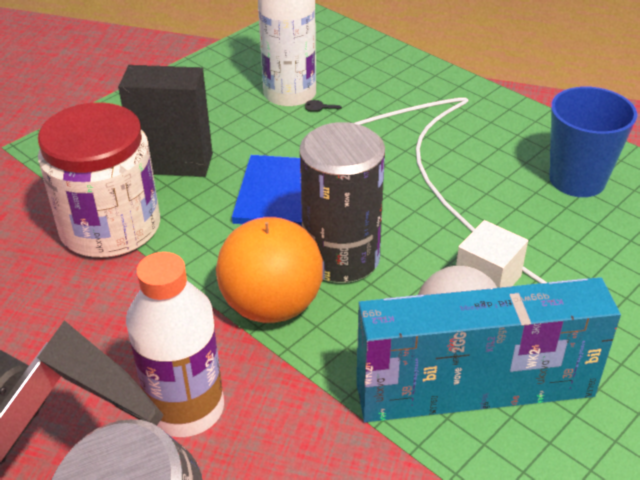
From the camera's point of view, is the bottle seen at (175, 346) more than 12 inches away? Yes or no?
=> yes
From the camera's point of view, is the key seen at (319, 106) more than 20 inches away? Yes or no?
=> yes
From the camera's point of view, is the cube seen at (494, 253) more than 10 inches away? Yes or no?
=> yes
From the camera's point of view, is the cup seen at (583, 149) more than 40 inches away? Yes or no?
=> no
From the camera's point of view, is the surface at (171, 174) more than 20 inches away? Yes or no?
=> yes
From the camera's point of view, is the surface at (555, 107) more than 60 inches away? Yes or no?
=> no
